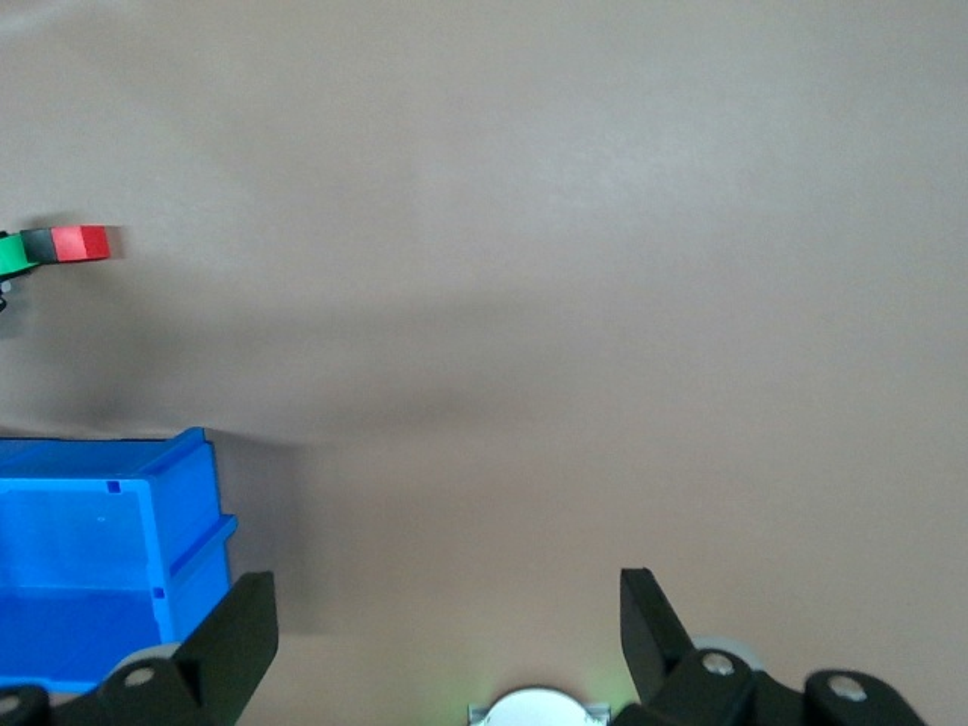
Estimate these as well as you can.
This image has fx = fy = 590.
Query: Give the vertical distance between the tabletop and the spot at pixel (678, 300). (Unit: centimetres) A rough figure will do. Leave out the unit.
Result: 0
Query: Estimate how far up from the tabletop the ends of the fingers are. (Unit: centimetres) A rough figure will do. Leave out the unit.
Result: 50
